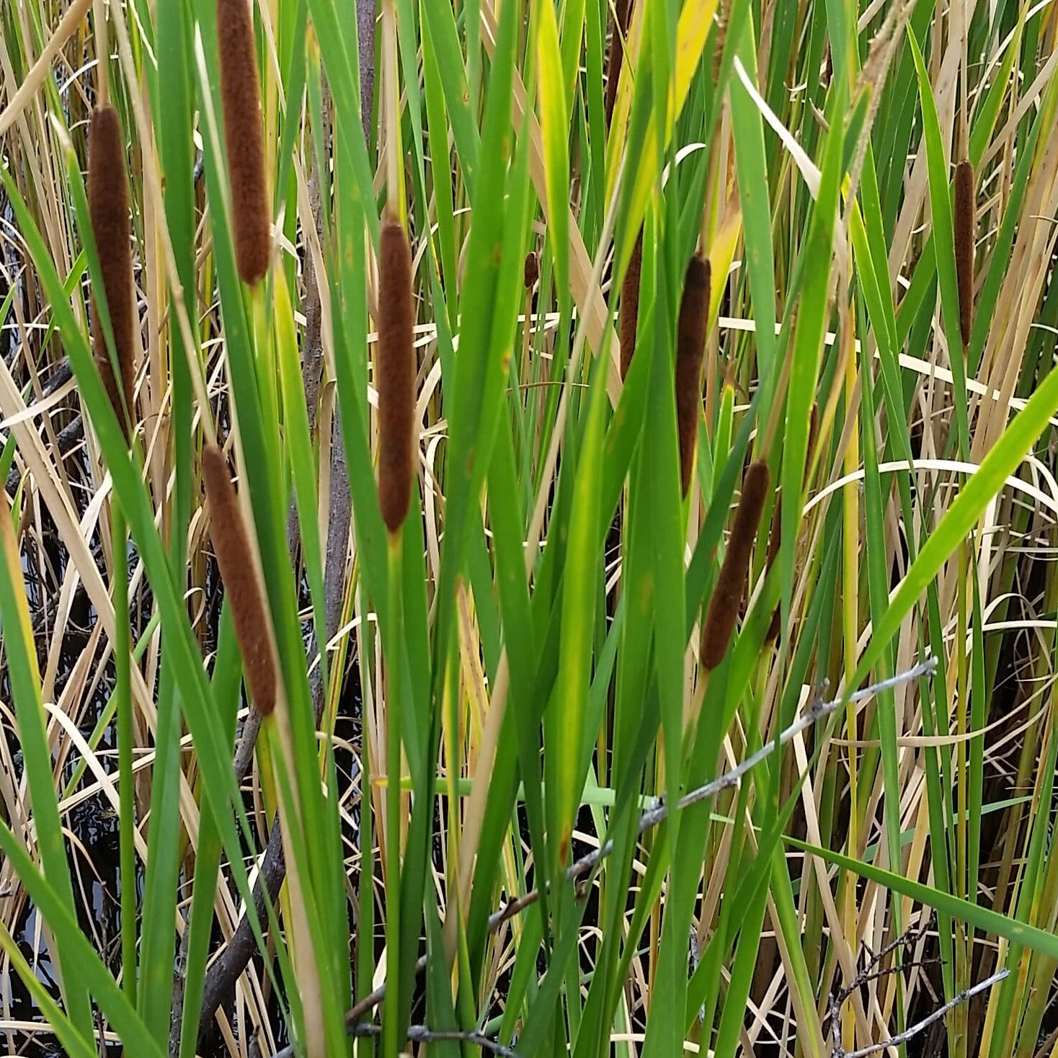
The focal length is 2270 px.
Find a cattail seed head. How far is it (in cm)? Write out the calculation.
Position in the image: (113, 261)
Opposite edges: (104, 105), (127, 437)
Size in the image = sqrt((127 - 104)^2 + (437 - 105)^2) = 333 px
True size: about 15.4 cm
Distance from the camera = focal length * true size / size in the image = 2270 * 15.4 / 333 = 105.0 cm
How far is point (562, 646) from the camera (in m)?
1.147
